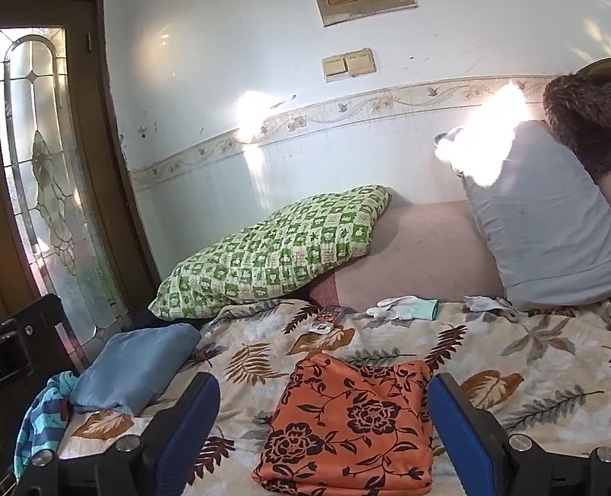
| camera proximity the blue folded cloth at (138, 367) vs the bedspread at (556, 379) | The bedspread |
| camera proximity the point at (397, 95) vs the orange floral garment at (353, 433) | The orange floral garment at (353, 433) |
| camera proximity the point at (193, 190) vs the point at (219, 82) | The point at (219, 82) |
